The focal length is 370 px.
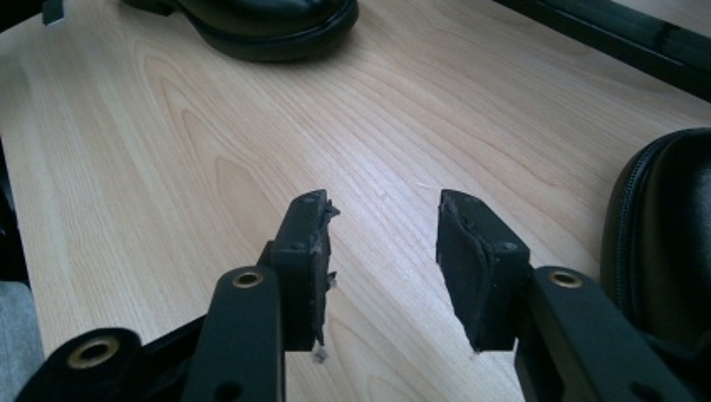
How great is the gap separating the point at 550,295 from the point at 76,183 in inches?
11.32

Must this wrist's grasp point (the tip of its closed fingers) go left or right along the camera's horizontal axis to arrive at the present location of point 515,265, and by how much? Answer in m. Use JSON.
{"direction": "right", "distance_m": 0.023}

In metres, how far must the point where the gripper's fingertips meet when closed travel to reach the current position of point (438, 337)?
0.075

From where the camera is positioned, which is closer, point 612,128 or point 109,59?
point 612,128

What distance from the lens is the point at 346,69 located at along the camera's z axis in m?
0.255

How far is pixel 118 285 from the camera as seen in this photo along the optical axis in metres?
0.198

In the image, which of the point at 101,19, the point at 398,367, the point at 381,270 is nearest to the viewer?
the point at 398,367

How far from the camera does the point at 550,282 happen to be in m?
0.068

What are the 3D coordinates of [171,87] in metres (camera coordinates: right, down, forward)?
(-0.140, -0.086, 0.278)

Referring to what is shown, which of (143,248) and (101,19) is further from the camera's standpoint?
(101,19)

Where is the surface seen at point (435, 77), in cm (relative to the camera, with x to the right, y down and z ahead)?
(5.2, -8.0, 23.7)

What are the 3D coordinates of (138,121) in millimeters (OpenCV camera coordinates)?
(-158, -58, 265)

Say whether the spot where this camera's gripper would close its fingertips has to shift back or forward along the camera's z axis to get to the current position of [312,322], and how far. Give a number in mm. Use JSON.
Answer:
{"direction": "back", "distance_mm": 37}

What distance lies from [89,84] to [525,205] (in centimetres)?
34.2

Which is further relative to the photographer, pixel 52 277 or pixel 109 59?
pixel 109 59

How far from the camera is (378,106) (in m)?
0.233

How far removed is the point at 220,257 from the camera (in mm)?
196

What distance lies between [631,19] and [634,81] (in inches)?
1.72

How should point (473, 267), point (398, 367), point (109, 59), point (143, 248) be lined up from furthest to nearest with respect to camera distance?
point (109, 59), point (143, 248), point (398, 367), point (473, 267)

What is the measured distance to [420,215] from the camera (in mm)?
189

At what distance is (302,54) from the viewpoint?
253 mm

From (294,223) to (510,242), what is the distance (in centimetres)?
4.7

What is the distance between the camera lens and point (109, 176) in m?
0.242

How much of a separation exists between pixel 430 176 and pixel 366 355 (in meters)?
0.098

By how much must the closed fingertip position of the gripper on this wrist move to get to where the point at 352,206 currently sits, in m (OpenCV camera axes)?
(-0.010, -0.003, 0.086)

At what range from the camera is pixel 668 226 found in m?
0.131

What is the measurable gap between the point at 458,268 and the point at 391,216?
103 mm
